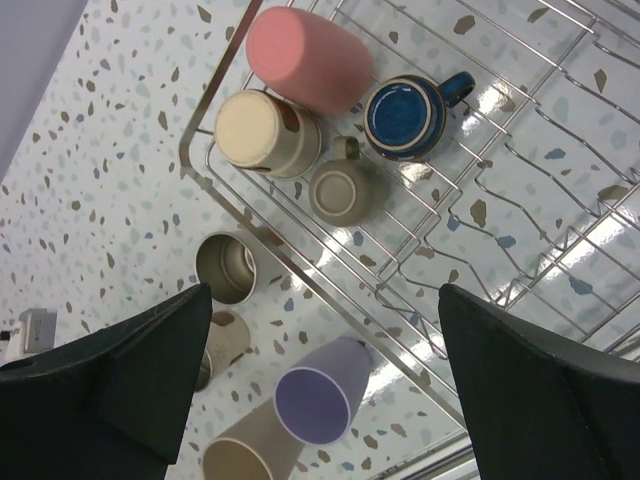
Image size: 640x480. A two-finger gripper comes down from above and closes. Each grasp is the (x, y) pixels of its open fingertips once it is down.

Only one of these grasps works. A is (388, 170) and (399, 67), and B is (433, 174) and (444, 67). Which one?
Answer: A

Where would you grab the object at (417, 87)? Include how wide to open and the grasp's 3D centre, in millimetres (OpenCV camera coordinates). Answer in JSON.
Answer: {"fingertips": [[378, 168], [441, 72]], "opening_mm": 86, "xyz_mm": [64, -97, 309]}

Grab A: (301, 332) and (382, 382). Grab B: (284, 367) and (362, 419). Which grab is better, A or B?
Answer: B

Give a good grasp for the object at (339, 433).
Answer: [[288, 360], [359, 424]]

